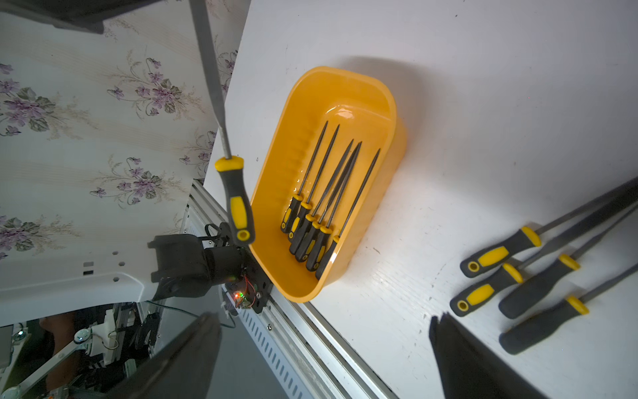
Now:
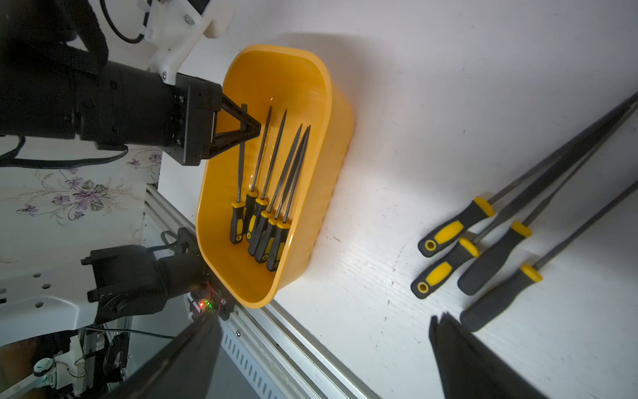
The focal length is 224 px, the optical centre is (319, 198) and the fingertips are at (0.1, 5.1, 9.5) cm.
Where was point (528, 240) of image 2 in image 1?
[576, 273]
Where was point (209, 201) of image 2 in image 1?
[260, 199]
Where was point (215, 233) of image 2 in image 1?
[262, 230]
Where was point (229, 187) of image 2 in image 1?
[278, 189]
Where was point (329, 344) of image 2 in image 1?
[360, 349]
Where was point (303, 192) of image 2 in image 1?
[348, 201]
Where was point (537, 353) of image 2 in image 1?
[578, 385]
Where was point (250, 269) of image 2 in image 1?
[291, 266]
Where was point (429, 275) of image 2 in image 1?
[470, 295]
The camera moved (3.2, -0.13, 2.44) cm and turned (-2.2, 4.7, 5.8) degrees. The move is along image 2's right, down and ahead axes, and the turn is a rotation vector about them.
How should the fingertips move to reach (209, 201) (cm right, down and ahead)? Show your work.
Match in image 1: (260, 199)
Lens distortion: small
Without the rotation = (260, 199) rotated by (2.2, -4.7, -5.8) degrees = (240, 197)
Shift in x = 240 - 209 = 31 px
Pixels from centre = 240 - 319 = -79 px
Depth = (focal length × move right - pixels from centre × move ahead) / shift = (224 × 3.2 - (-79) × 2.44) / 31 = (716.8 - (-192.76)) / 31 = 909.56 / 31 = 29.3 cm
Right of the camera = (x - centre x) × depth / focal length = (209 - 319) × 29.3 / 224 = -14.4 cm
Down from the camera = (y - centre y) × depth / focal length = (201 - 198) × 29.3 / 224 = 0.4 cm
From the fingertips = (right, down, depth) - fingertips = (-14.4, 0.4, 29.3) - (0.1, 5.1, 9.5) = (-14.5, -4.7, 19.8) cm
If I closed now, would that point be between the fingertips? no
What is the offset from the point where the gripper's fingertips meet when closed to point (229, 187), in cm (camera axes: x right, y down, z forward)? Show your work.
Match in image 1: (278, 189)
Lens distortion: small
Without the rotation = (278, 189) rotated by (2.2, -4.7, -5.8) degrees = (257, 185)
Shift in x = 257 - 229 = 28 px
Pixels from centre = 257 - 319 = -62 px
Depth = (focal length × move right - pixels from centre × move ahead) / shift = (224 × 3.2 - (-62) × 2.44) / 28 = (716.8 - (-151.28)) / 28 = 868.08 / 28 = 31.0 cm
Right of the camera ≈ -12.5 cm
Down from the camera ≈ -1.3 cm
From the fingertips = (right, down, depth) - fingertips = (-12.5, -1.3, 31.0) - (0.1, 5.1, 9.5) = (-12.6, -6.4, 21.5) cm
If I closed now, would that point be between the fingertips? no
